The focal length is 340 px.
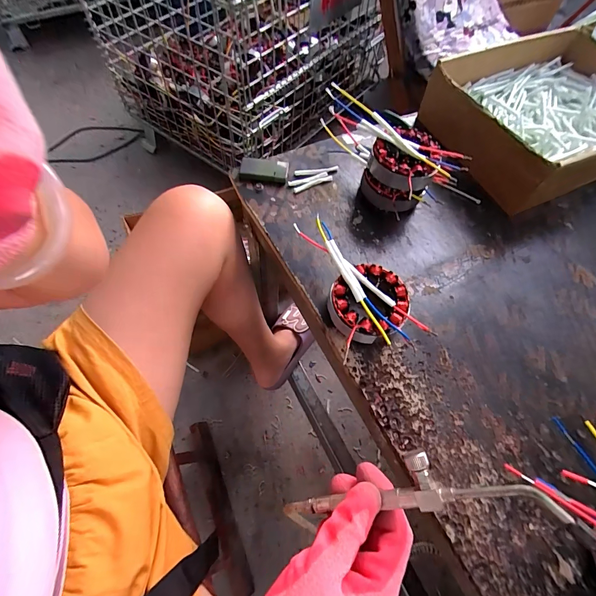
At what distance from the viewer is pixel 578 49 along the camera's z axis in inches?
22.94

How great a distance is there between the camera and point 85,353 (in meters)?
0.40

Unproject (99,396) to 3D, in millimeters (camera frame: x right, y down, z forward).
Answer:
(-222, 110, 384)

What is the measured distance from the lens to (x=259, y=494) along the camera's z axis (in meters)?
0.79

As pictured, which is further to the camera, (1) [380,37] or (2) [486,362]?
(1) [380,37]

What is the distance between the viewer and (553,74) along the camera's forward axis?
1.902 ft

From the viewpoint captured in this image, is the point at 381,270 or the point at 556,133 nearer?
the point at 381,270

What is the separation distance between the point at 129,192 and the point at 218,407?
890 millimetres

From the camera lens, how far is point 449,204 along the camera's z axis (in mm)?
494

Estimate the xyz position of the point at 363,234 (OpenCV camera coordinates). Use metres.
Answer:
(0.088, -0.086, 0.461)

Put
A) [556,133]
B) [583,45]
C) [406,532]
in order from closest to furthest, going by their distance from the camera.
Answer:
[406,532] → [556,133] → [583,45]

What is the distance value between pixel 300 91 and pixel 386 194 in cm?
75.8

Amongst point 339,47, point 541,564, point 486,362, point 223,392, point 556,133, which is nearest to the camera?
point 541,564

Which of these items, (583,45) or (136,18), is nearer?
(583,45)

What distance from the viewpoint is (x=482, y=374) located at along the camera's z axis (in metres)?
0.38

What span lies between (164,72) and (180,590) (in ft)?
4.07

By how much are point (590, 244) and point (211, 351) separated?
2.714ft

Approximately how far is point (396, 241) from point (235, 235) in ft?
0.72

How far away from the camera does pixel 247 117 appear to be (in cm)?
94.3

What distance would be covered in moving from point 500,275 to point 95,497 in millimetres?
509

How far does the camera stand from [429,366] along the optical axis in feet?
1.25

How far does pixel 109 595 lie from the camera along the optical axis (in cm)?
27.8

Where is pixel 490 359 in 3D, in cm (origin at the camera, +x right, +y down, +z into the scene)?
(21.8, 7.0, 39.0)
